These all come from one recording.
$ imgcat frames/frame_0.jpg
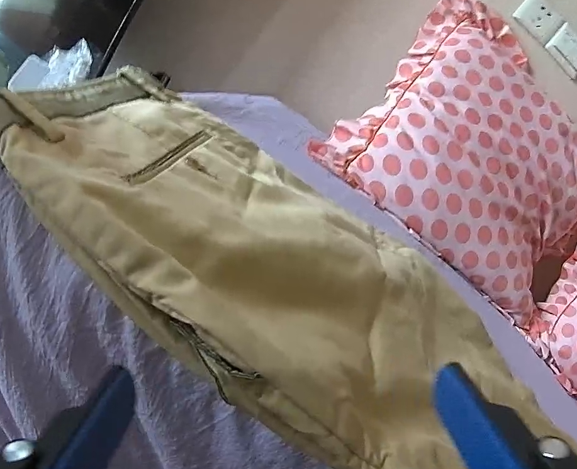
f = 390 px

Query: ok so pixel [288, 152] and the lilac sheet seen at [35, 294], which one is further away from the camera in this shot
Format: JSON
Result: {"answer": "pixel [288, 152]"}
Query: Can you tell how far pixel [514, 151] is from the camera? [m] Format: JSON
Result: {"answer_m": 0.543}
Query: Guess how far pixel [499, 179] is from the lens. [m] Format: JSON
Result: {"answer_m": 0.543}
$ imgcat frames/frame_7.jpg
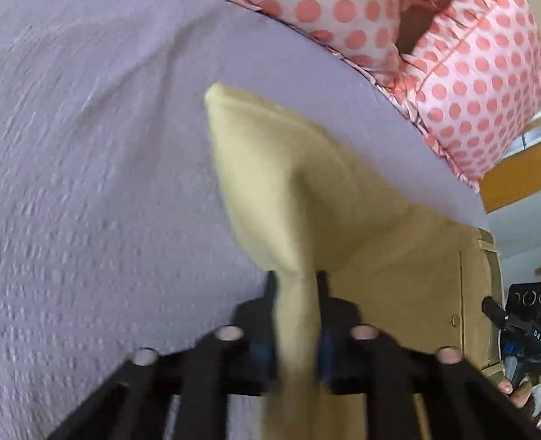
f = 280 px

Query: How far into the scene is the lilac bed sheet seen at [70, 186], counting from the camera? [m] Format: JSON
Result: {"answer_m": 0.086}
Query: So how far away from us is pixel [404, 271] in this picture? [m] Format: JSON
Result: {"answer_m": 0.182}
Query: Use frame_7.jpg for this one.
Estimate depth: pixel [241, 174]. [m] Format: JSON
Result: {"answer_m": 0.125}
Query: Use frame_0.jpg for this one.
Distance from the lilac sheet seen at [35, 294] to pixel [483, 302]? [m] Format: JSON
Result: {"answer_m": 0.558}
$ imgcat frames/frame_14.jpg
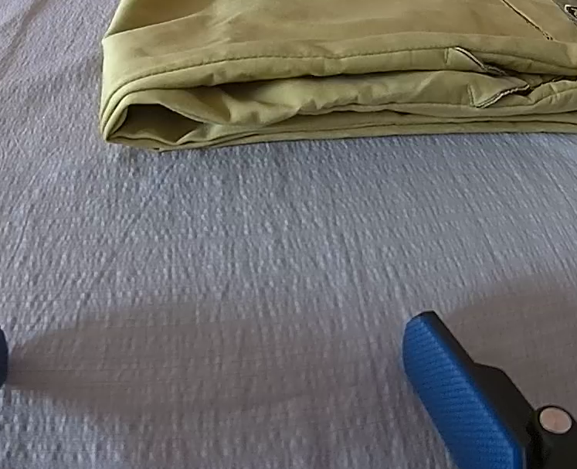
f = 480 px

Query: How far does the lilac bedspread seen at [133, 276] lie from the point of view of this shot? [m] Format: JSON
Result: {"answer_m": 0.125}
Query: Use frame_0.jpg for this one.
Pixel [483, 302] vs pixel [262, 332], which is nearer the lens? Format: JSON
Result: {"answer": "pixel [262, 332]"}
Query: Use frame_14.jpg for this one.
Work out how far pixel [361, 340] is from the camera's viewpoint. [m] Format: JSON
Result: {"answer_m": 0.122}
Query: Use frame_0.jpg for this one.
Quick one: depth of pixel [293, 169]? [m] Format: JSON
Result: {"answer_m": 0.410}
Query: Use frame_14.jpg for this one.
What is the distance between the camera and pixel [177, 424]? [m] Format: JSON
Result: {"answer_m": 0.101}
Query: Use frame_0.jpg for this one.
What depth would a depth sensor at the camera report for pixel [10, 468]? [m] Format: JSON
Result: {"answer_m": 0.052}
